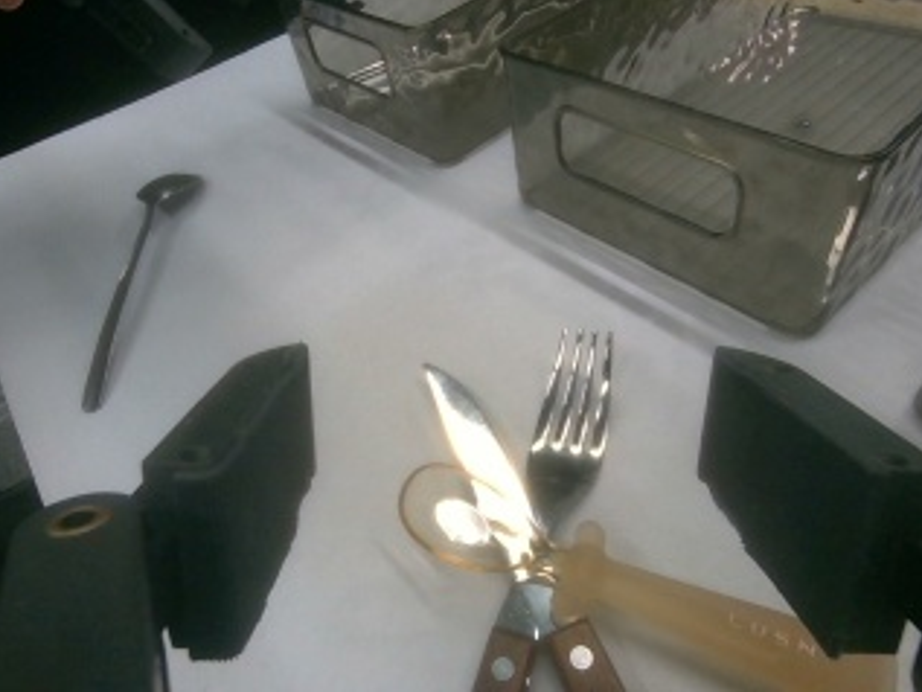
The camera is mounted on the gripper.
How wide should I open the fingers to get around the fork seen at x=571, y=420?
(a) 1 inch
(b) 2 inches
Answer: a
